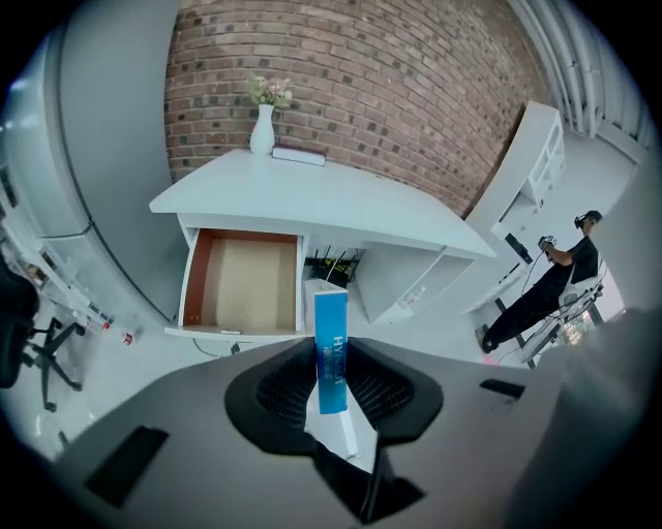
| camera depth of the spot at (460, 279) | 121.2 centimeters |
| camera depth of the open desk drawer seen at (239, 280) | 45.6 centimeters |
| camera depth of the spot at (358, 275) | 127.2 centimeters |
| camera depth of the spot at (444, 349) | 101.1 centimeters |
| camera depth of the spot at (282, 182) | 40.9 centimeters |
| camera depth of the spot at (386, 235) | 40.3 centimeters |
